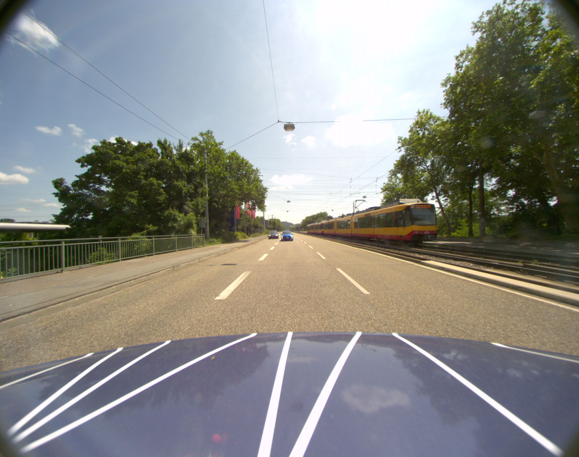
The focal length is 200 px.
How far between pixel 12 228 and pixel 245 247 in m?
21.7

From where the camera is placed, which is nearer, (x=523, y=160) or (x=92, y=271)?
(x=92, y=271)

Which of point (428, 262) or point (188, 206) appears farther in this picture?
point (188, 206)

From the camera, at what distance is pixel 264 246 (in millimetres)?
20990

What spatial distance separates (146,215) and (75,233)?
676 cm

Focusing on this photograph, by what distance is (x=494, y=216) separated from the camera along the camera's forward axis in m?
42.6

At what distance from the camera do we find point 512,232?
94.0 feet

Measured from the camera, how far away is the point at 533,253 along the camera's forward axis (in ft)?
37.0

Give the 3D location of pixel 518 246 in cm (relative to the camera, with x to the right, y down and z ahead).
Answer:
(1794, 122, 1600)

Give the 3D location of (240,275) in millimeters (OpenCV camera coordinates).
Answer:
(-1882, 1675, 7683)

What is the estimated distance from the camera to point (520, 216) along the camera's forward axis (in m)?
24.8

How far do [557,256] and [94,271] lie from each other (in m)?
21.6

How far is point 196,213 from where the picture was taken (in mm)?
20307

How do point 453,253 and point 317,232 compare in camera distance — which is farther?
point 317,232

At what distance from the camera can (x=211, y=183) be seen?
2516cm

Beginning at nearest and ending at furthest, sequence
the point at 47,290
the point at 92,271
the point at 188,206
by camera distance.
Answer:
the point at 47,290
the point at 92,271
the point at 188,206

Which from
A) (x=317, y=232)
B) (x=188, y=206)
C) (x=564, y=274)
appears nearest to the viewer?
(x=564, y=274)

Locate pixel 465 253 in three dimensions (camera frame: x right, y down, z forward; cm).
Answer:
(1075, 140, 1247)

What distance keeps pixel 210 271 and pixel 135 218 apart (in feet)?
44.5

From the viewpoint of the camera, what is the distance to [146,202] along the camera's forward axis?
1810 cm

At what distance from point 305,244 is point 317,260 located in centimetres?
1125

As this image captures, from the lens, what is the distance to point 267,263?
10243mm

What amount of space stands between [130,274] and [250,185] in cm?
2465
